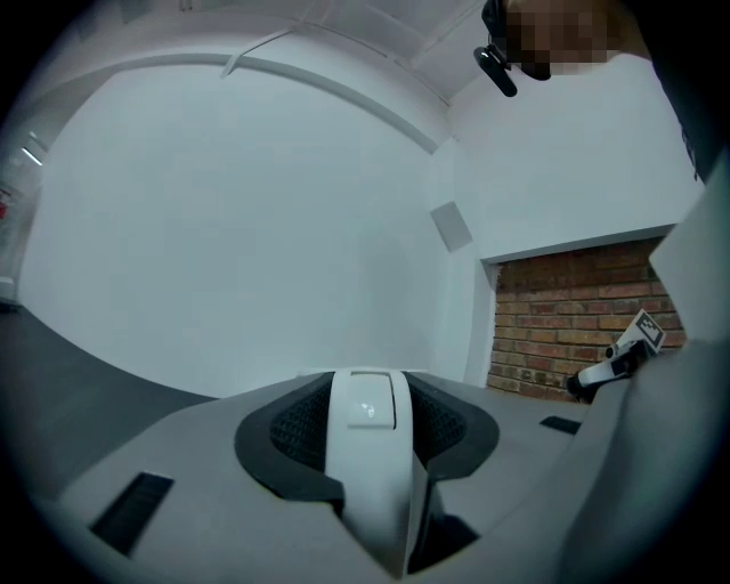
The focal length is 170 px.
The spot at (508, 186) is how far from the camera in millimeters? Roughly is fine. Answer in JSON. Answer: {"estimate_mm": 599}
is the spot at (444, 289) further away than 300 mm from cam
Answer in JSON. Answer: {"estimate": true}
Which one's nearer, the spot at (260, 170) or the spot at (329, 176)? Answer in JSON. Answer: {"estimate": "spot at (260, 170)"}
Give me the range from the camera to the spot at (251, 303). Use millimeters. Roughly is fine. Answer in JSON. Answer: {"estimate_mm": 427}
